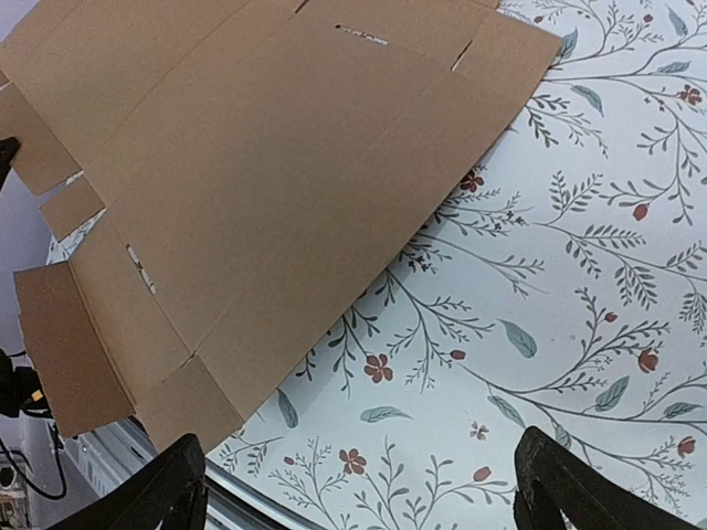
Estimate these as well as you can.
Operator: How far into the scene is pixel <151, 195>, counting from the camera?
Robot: Around 273 mm
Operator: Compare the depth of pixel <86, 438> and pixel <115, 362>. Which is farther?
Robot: Pixel <86, 438>
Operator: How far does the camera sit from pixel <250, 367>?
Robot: Around 212 mm
